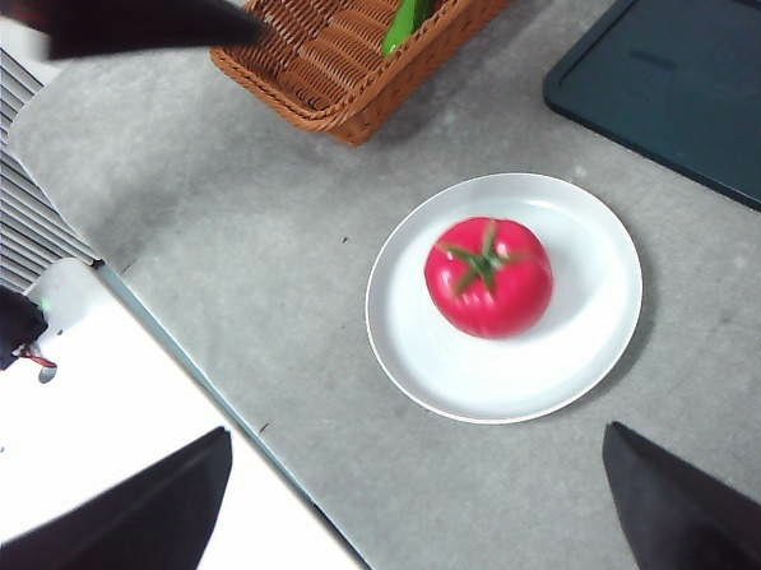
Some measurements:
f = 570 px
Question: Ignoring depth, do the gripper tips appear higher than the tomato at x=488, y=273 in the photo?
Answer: no

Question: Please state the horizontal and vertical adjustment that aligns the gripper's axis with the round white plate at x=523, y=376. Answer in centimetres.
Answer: right 6.8 cm; down 10.6 cm

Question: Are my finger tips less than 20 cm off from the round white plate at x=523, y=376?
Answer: no

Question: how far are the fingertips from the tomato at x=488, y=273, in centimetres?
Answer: about 23.4 cm

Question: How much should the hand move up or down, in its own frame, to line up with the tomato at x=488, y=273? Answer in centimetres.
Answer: down 3.6 cm

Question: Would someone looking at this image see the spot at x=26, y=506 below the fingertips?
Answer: yes

